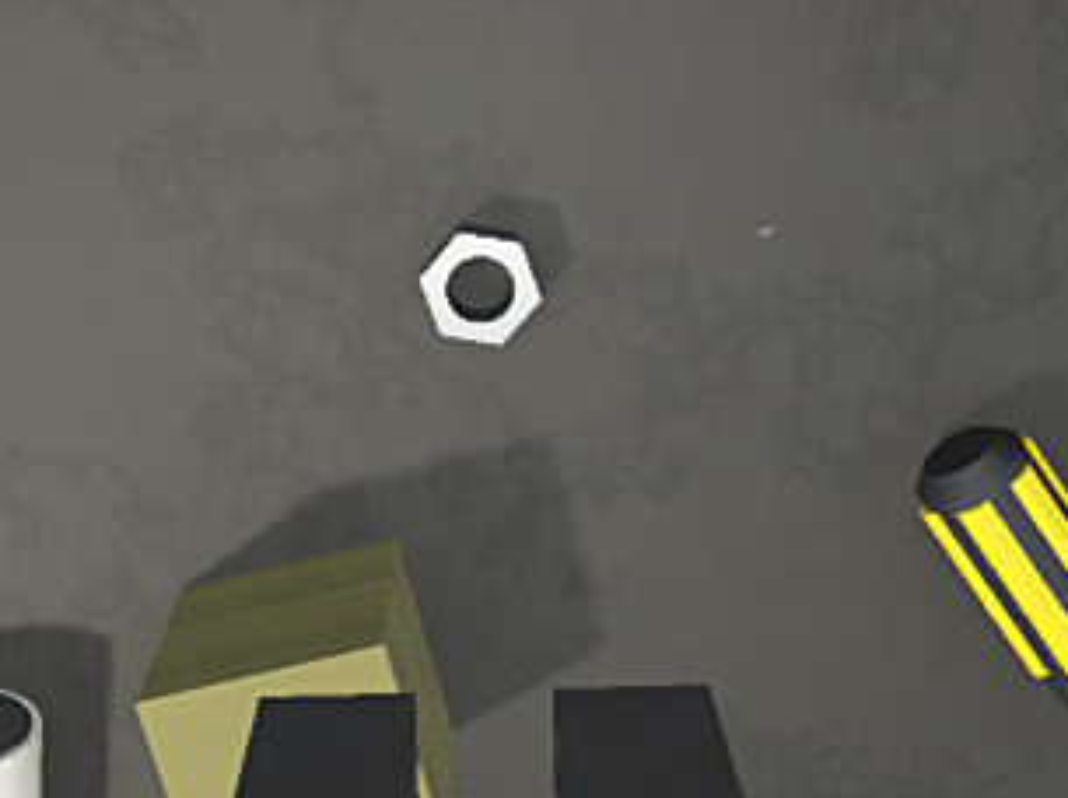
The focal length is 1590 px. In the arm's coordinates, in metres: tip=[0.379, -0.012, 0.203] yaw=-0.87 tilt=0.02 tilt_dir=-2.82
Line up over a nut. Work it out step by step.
Nut: at (495, 316)
Going straight down, the gripper lands at: (478, 267)
Gap right in the picture ≈ 0.003 m
Gap up in the picture ≈ -0.006 m
Picture right, in the arm's axes = (cos(yaw), sin(yaw)) = (cos(-0.87), sin(-0.87)) = (0.645, -0.764)
Picture up, in the arm's axes = (-sin(yaw), cos(yaw)) = (0.764, 0.645)
Move = gap right × picture right + gap up × picture up = 0.003 × (0.645, -0.764) + (-0.006) × (0.764, 0.645) = (-0.003, -0.006) m
New position = tip + move = (0.379, -0.012) + (-0.003, -0.006) = (0.376, -0.018) m
Distance to move = √((-0.003)² + (-0.006)²) = 0.007 m
Lined up before the move (within 0.02 m)? 0.007 < 0.02, so yes
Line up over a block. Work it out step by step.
Block: at (288, 649)
Going straight down, the gripper lands at: (478, 267)
Gap right in the picture ≈ -0.029 m
Gap up in the picture ≈ -0.049 m
Picture right, in the arm's axes = (cos(yaw), sin(yaw)) = (cos(-0.87), sin(-0.87)) = (0.645, -0.764)
Picture up, in the arm's axes = (-sin(yaw), cos(yaw)) = (0.764, 0.645)
Move = gap right × picture right + gap up × picture up = -0.029 × (0.645, -0.764) + (-0.049) × (0.764, 0.645) = (-0.056, -0.009) m
New position = tip + move = (0.379, -0.012) + (-0.056, -0.009) = (0.323, -0.021) m
Distance to move = √((-0.056)² + (-0.009)²) = 0.057 m
Lined up before the move (within 0.02 m)? 0.057 ≥ 0.02, so no
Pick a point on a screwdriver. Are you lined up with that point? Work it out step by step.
Screwdriver: at (1059, 600)
Going straight down, the gripper lands at: (478, 267)
Gap right in the picture ≈ 0.087 m
Gap up in the picture ≈ -0.050 m
Picture right, in the arm's axes = (cos(yaw), sin(yaw)) = (cos(-0.87), sin(-0.87)) = (0.645, -0.764)
Picture up, in the arm's axes = (-sin(yaw), cos(yaw)) = (0.764, 0.645)
Move = gap right × picture right + gap up × picture up = 0.087 × (0.645, -0.764) + (-0.050) × (0.764, 0.645) = (0.018, -0.099) m
New position = tip + move = (0.379, -0.012) + (0.018, -0.099) = (0.397, -0.111) m
Distance to move = √(0.018² + (-0.099)²) = 0.101 m
Lined up (within 0.02 m)? 0.101 ≥ 0.02, so no
